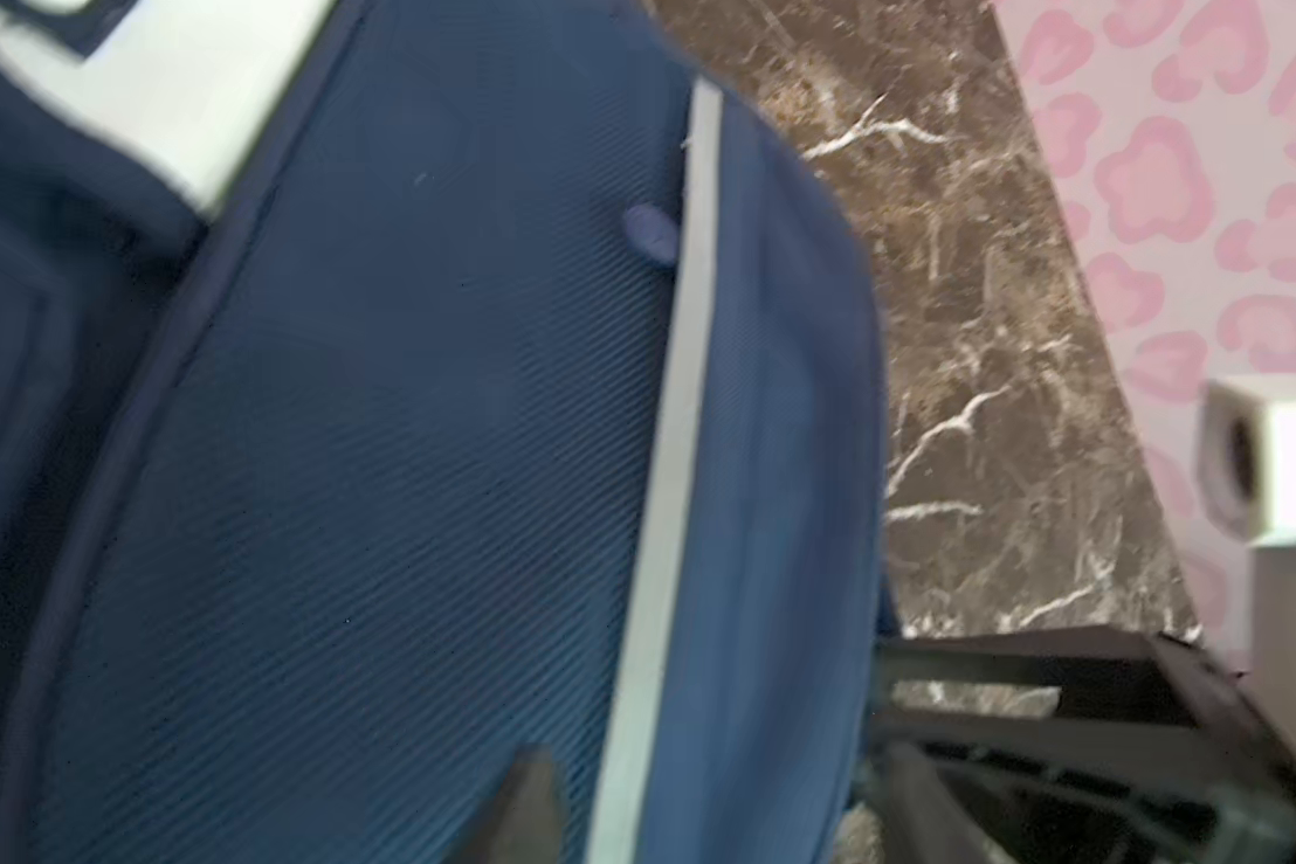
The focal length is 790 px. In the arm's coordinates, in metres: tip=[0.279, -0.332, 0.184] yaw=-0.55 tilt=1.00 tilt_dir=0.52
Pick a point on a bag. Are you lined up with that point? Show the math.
Bag: at (252, 386)
Where the gripper would land, going straight down: (461, 745)
Offset right in the picture: about -0.046 m
Offset up in the picture: about 0.058 m
Picture right, in the arm's axes = (cos(yaw), sin(yaw)) = (cos(-0.55), sin(-0.55)) = (0.853, -0.523)
Picture up, in the arm's axes = (-sin(yaw), cos(yaw)) = (0.523, 0.853)
Move = offset right * picture right + offset up * picture up = -0.046 * (0.853, -0.523) + 0.058 * (0.523, 0.853) = (-0.009, 0.074) m
New position = tip + move = (0.279, -0.332) + (-0.009, 0.074) = (0.270, -0.258) m
Length of the move = sqrt((-0.009)^2 + 0.074^2) = 0.075 m
Lined up (within 0.02 m)? 0.075 >= 0.02, so no
